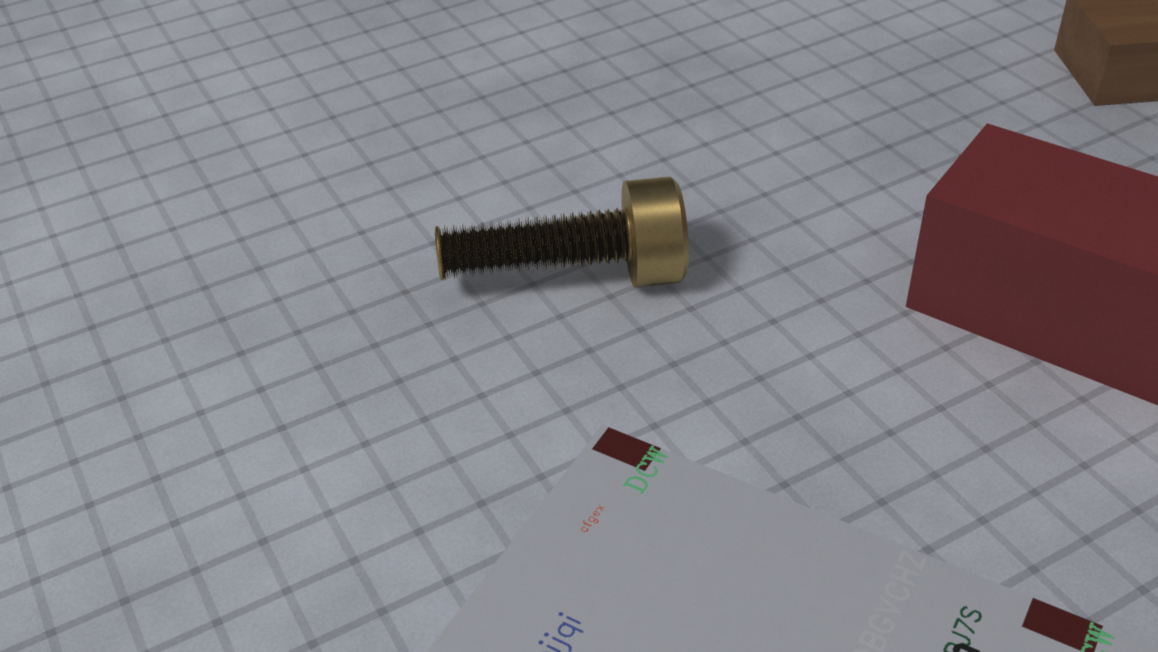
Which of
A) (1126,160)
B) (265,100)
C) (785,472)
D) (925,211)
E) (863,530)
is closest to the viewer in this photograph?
(863,530)

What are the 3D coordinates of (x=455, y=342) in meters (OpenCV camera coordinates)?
(-0.034, 0.004, 0.350)

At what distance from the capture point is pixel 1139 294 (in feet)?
1.01

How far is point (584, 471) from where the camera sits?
28.2cm

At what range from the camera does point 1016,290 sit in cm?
33.0

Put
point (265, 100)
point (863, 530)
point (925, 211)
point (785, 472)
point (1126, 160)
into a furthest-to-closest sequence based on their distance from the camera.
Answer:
1. point (265, 100)
2. point (1126, 160)
3. point (925, 211)
4. point (785, 472)
5. point (863, 530)

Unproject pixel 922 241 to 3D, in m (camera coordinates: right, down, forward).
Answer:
(0.092, -0.023, 0.339)

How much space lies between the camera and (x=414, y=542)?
0.980 ft

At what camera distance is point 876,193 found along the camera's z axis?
1.297ft

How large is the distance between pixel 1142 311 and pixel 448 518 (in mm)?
177

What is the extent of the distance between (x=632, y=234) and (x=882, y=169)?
0.10 meters

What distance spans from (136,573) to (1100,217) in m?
0.25

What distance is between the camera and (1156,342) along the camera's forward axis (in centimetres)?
31.4

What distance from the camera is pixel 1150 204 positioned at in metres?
0.32

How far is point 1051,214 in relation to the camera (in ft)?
1.05

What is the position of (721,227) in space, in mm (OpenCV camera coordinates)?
(43, -30, 385)

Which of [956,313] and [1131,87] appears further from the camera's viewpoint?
[1131,87]

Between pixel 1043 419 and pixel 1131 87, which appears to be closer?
pixel 1043 419

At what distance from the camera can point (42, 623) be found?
0.28 m

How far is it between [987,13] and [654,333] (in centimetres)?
22.0

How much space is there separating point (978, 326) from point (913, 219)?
0.173 ft

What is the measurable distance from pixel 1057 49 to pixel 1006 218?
162 mm

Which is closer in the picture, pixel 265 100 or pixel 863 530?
pixel 863 530
